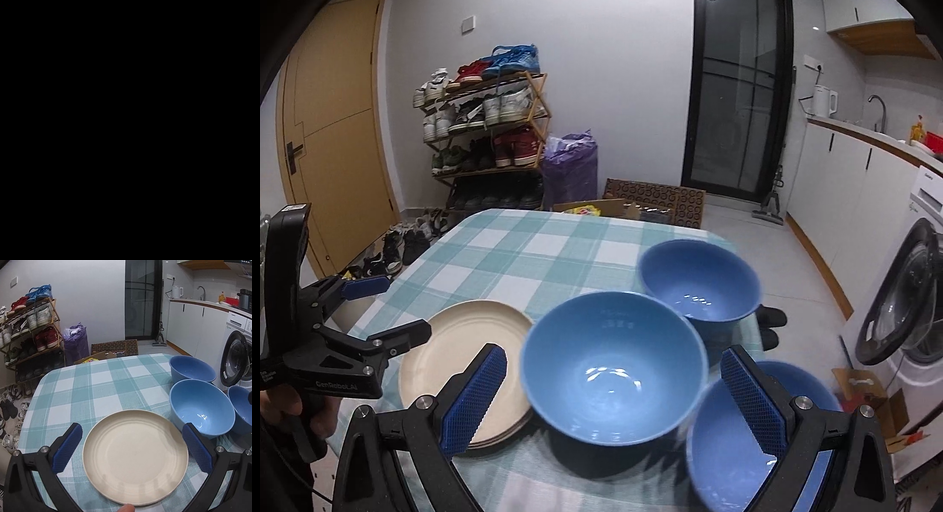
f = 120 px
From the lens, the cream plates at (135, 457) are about 21.0 cm away.
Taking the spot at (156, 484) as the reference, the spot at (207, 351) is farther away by 101.9 cm.
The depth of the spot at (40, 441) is 23.1 cm.
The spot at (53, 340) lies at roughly 80.8 cm from the camera.
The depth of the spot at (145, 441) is 23.8 cm.
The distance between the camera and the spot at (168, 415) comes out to 30.2 cm.
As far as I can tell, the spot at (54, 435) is 25.2 cm from the camera.
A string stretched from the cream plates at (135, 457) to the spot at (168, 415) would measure 14.9 cm.
